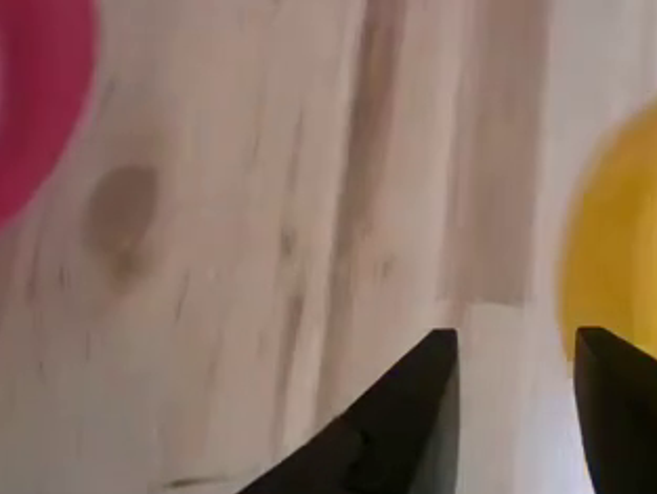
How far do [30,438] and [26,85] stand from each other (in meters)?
0.089

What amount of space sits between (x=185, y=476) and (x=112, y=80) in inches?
4.45

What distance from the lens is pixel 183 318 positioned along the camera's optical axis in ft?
0.685

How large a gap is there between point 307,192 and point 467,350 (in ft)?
0.278

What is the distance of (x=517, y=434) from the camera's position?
26.0cm

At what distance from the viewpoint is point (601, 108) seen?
11.53 inches

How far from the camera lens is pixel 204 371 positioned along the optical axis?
210 millimetres

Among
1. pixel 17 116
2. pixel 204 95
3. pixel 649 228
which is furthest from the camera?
pixel 204 95

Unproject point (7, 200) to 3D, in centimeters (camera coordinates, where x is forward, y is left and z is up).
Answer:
(18.3, 7.6, 1.1)

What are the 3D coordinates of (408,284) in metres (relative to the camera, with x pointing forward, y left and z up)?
(0.243, -0.029, -0.013)

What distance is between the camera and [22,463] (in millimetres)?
189

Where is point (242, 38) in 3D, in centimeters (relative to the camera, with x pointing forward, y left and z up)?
(22.1, 2.6, 6.5)

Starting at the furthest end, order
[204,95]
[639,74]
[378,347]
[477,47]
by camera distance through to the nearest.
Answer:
[639,74] → [477,47] → [378,347] → [204,95]

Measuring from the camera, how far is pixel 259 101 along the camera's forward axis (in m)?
0.222

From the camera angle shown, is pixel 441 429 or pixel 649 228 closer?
pixel 441 429

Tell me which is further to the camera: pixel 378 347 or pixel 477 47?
pixel 477 47

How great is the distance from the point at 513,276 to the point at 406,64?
9.2 centimetres

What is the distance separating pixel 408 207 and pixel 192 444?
0.343 feet

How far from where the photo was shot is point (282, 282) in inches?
8.76

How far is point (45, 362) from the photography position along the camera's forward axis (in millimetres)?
193

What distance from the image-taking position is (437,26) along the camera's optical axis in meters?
0.255

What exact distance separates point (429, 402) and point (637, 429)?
0.024m

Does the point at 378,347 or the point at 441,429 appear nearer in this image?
the point at 441,429
